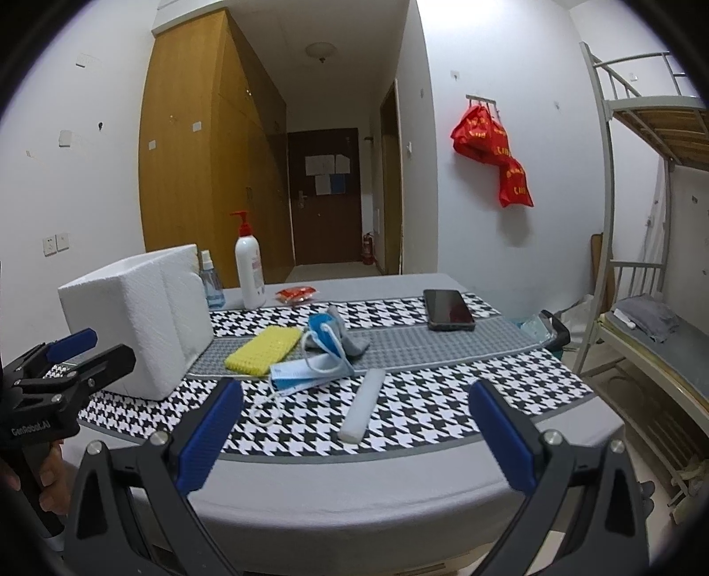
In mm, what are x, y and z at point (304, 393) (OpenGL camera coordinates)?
(-57, -103, -289)

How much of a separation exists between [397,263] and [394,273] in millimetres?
119

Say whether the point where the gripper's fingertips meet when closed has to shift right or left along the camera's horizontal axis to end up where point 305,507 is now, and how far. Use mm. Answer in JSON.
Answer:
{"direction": "left", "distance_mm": 37}

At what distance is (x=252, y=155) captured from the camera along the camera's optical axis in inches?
78.88

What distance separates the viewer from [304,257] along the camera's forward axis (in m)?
4.04

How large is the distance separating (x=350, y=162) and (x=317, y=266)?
1627 mm

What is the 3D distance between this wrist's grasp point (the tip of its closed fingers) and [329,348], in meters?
0.16

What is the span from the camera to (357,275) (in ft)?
11.21

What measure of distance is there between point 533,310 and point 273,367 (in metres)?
1.87

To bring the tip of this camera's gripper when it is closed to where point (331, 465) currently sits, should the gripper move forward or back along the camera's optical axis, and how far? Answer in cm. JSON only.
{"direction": "forward", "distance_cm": 6.8}

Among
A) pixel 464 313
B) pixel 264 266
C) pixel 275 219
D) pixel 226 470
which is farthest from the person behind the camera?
pixel 275 219

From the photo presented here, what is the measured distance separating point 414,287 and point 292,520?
534mm

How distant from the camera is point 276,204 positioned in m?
2.98

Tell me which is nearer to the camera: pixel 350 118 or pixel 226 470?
pixel 226 470

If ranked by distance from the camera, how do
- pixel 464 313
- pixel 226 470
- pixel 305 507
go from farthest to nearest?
pixel 464 313
pixel 226 470
pixel 305 507

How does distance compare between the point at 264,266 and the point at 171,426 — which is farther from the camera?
the point at 264,266

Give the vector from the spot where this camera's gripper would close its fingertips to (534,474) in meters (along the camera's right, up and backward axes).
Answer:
(0.050, -0.013, 0.077)

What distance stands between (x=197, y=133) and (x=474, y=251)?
179.6 cm

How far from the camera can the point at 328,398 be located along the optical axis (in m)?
0.28

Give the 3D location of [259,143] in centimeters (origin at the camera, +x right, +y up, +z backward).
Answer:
(-91.3, 151.3, -217.0)

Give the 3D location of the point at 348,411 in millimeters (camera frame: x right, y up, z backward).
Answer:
(-6, -108, -252)

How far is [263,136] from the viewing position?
2.27 metres

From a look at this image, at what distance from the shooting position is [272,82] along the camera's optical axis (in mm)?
2320

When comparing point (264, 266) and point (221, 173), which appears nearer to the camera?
point (221, 173)

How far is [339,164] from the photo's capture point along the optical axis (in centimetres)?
358.4

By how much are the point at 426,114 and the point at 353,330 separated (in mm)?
1492

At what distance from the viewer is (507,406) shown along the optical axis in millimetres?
81
